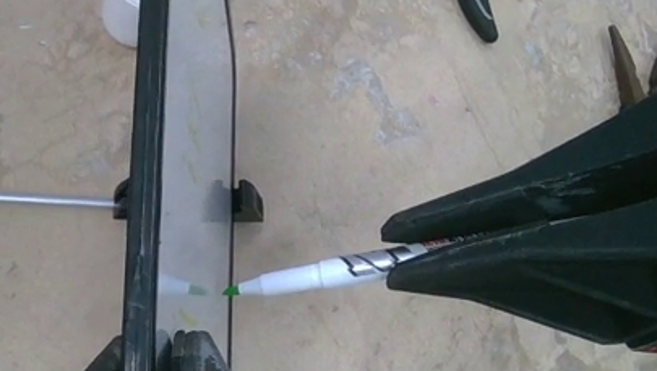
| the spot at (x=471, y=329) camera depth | 38.9 centimetres. |
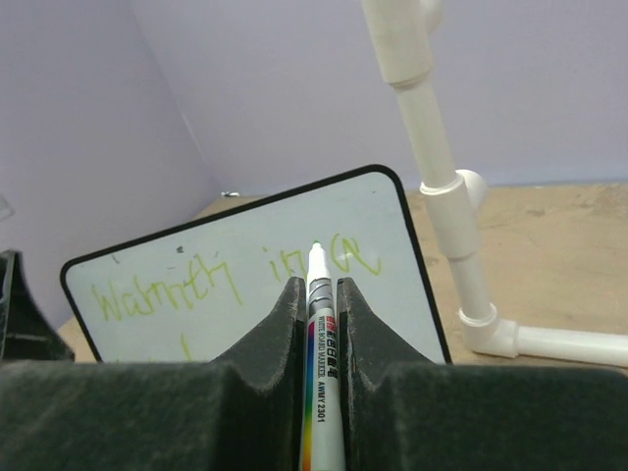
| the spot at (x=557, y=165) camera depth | 61.1 centimetres. |
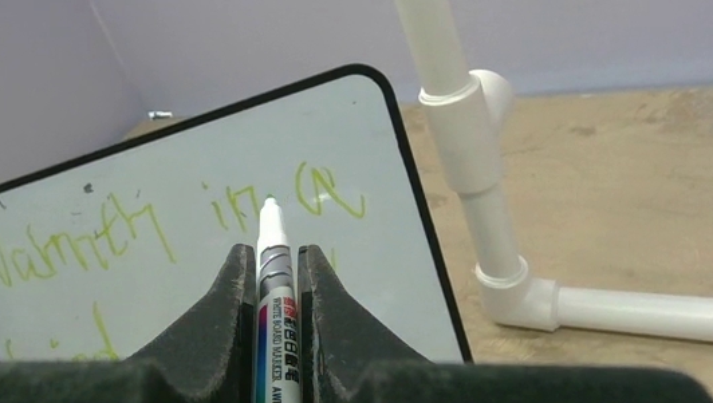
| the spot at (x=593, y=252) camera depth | 45.4 centimetres. |
